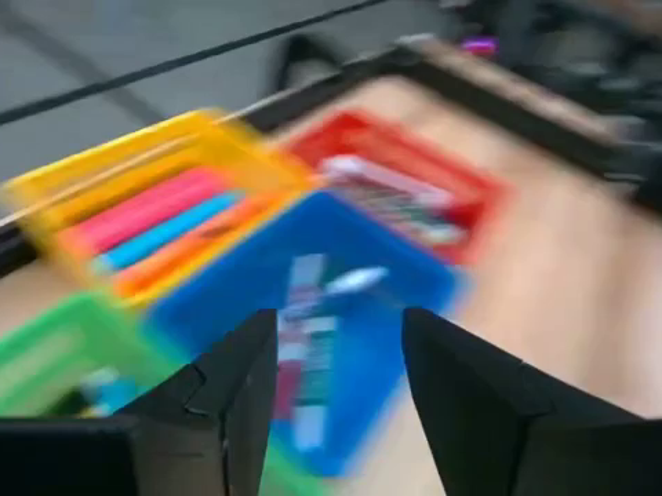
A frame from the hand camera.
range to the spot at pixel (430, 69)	61cm
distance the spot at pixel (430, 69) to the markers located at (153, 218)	46cm
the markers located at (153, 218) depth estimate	29cm
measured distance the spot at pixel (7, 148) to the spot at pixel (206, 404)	183cm
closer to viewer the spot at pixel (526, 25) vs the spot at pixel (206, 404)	the spot at pixel (206, 404)
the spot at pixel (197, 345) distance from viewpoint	25cm
